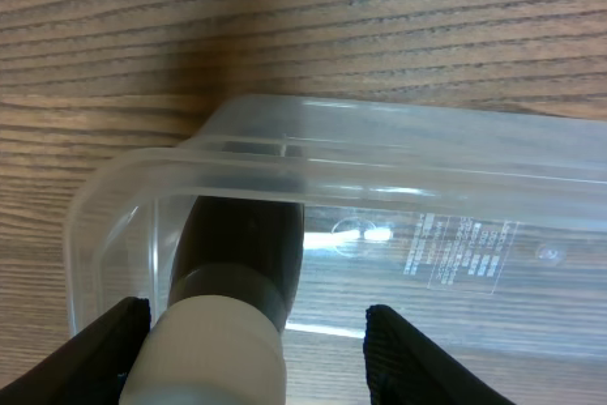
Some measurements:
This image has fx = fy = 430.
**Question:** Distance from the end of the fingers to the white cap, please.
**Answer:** 1.0in.

